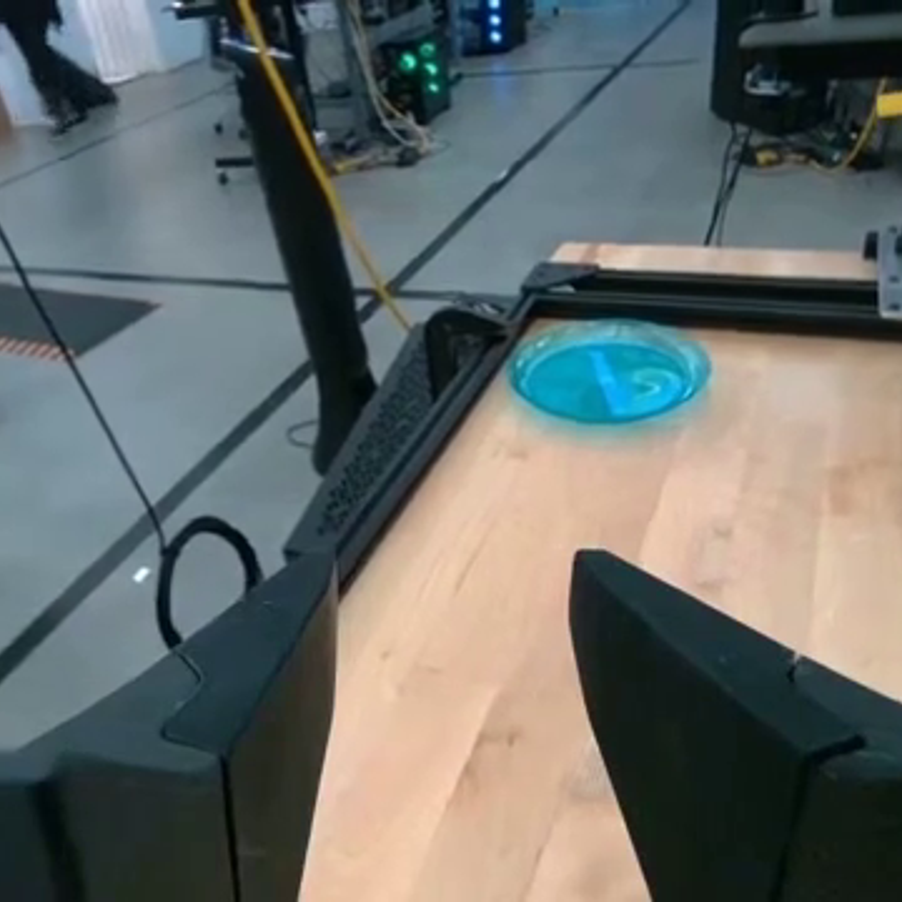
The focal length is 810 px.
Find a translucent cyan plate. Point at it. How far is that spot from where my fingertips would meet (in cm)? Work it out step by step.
Where the fingertips would meet: at (457, 600), depth ≈ 11.0 cm
Translucent cyan plate: at (612, 372), depth ≈ 65.6 cm
Forward = object depth - fingertip depth = 65.6 - 11.0 = 54.6 cm
Right of the fingertips ≈ 17.6 cm
Down from the fingertips ≈ -8.9 cm
Total distance = √(forward² + right² + down²) = √(54.6² + 17.6² + (-8.9)²) = 58.1 cm
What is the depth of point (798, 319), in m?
0.665
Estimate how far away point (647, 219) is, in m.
3.276
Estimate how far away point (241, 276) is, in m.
3.397
